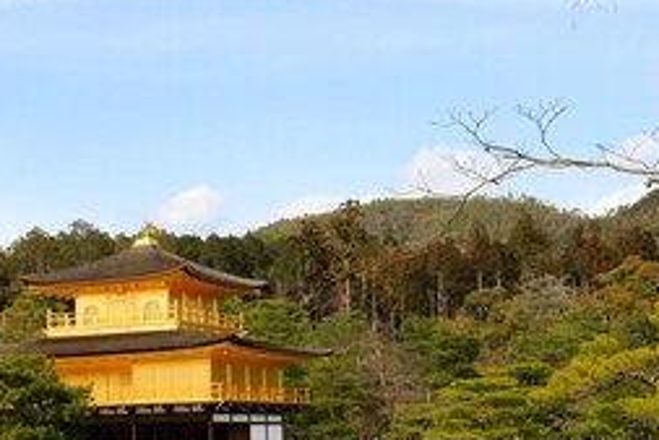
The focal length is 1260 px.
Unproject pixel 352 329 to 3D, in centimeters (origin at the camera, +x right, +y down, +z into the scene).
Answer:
(71, 349, 4041)

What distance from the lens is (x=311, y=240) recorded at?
54400 mm

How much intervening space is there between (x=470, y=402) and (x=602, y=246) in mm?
26967

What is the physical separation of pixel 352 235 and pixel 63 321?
2228 centimetres

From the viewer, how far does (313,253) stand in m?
55.0

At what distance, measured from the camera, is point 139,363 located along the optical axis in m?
29.4

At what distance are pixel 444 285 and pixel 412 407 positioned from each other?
1051 inches

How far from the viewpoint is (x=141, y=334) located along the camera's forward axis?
3049 centimetres

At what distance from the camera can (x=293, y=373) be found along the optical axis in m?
34.0

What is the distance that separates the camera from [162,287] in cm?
3133

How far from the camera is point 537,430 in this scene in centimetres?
2730

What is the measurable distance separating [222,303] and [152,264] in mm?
11475

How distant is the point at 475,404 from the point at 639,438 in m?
10.8

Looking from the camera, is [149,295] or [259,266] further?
[259,266]

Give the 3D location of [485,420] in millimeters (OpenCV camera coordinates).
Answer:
(3302, 4289, 27401)

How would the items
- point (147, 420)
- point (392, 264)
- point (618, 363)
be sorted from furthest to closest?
point (392, 264) > point (147, 420) > point (618, 363)

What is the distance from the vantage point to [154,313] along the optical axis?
31264mm

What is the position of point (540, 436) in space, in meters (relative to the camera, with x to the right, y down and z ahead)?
(4.43, 4.58, 27.28)

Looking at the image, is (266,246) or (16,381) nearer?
(16,381)

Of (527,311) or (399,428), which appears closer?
(399,428)

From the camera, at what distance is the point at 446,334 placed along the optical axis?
117ft

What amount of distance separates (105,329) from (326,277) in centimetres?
2538

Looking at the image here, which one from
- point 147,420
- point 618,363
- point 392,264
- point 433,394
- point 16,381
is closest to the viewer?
point 618,363
